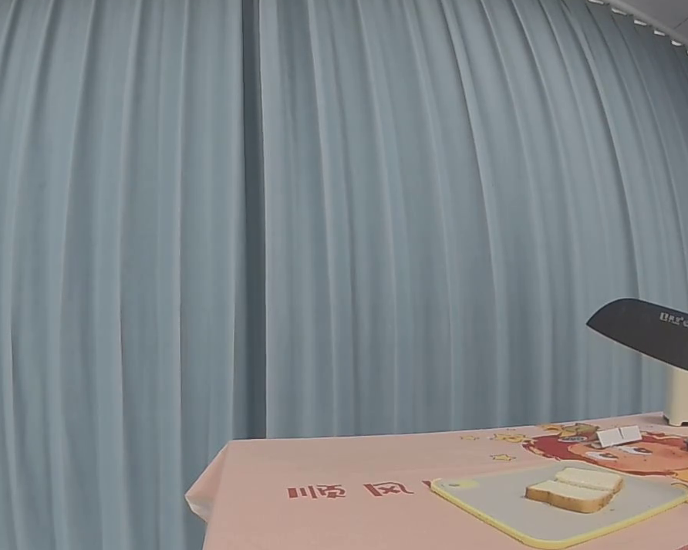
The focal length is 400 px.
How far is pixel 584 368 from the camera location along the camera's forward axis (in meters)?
1.499

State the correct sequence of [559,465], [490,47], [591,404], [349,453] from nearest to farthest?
[559,465] → [349,453] → [591,404] → [490,47]

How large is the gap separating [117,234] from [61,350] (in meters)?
0.432

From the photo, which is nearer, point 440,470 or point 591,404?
point 440,470

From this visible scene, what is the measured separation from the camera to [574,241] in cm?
157.2

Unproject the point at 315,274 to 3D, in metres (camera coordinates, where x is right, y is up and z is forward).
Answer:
(-0.088, 0.003, 1.304)

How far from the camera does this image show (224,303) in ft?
3.932

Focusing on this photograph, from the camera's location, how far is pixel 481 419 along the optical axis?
134.8cm

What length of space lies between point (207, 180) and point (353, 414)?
0.911 metres

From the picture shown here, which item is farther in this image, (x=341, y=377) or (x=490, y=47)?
(x=490, y=47)

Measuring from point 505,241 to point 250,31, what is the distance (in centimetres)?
124.2

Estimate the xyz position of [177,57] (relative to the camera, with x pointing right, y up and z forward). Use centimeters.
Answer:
(-57.1, 84.3, 136.5)

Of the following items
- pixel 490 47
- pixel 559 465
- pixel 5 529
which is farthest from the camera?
pixel 490 47

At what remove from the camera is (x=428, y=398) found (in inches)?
52.36

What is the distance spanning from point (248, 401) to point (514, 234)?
1.137 m

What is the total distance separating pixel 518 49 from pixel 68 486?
2.550 metres

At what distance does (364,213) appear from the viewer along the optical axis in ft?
4.618

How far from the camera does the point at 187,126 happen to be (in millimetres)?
1315

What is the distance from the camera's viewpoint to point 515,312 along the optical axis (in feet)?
4.834

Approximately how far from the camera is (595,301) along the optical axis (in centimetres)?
155.8

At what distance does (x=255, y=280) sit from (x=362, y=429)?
1.971 ft

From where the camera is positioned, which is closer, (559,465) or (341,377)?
(559,465)

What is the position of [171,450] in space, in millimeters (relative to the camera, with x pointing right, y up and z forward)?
(-520, -534, 1073)
